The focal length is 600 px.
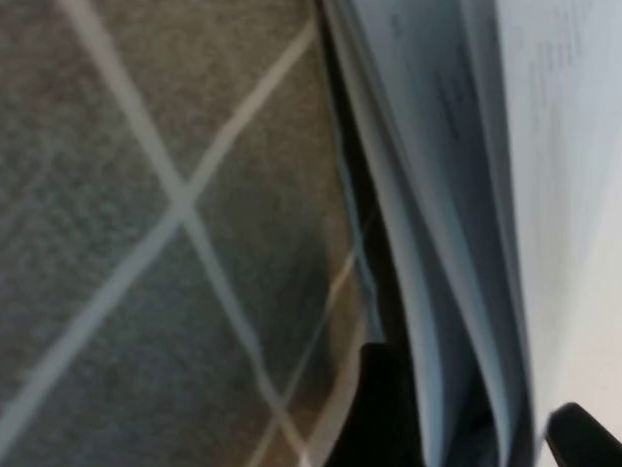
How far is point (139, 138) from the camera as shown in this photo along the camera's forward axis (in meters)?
0.065

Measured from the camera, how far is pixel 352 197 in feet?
0.393

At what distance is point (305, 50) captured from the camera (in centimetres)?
9.6

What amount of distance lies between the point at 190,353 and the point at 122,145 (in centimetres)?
2.9

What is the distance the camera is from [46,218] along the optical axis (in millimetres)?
55

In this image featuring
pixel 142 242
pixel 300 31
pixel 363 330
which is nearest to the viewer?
pixel 142 242

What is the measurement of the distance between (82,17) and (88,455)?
0.044 metres

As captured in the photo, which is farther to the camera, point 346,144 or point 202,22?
point 346,144

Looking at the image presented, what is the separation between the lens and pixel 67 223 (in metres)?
0.057

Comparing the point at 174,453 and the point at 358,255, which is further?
the point at 358,255

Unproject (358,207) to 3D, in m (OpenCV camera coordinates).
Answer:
(0.010, -0.005, 0.123)

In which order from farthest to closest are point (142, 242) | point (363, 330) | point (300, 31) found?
1. point (363, 330)
2. point (300, 31)
3. point (142, 242)

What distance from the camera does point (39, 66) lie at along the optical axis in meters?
0.053

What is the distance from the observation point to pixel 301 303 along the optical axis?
0.105 m

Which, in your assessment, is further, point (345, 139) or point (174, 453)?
point (345, 139)

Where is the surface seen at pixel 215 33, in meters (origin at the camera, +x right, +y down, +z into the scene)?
(-0.012, -0.025, 0.075)

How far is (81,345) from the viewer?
0.061 meters

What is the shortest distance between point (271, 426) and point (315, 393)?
16 millimetres

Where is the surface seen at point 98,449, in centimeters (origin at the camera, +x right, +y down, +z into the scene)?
(-2.3, 2.3, 6.5)

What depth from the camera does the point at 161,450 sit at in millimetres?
75

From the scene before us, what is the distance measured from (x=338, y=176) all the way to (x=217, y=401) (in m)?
0.048

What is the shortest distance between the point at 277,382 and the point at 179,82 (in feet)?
0.175
